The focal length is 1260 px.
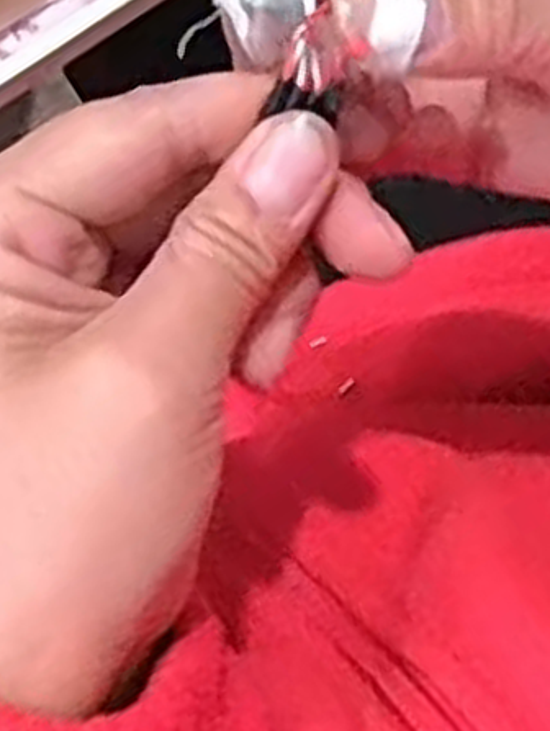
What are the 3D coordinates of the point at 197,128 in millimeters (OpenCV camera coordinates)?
(-14, -42, 220)

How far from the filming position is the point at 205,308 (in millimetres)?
213

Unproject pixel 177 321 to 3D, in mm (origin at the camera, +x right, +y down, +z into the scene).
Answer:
(-16, -7, 209)

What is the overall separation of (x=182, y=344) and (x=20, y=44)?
9.26 inches

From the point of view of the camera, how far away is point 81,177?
0.700ft

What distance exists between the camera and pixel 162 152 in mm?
219

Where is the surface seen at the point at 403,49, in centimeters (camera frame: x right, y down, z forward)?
(2.1, -5.3, 20.9)

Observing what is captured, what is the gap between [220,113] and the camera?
22.2 cm

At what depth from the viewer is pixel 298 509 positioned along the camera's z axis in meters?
0.339

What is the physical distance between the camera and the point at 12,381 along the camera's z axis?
0.666 ft

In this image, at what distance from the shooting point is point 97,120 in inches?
8.54

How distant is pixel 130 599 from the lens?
0.212 m

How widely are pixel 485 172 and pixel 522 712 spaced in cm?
11.2

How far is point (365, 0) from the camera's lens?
0.672ft
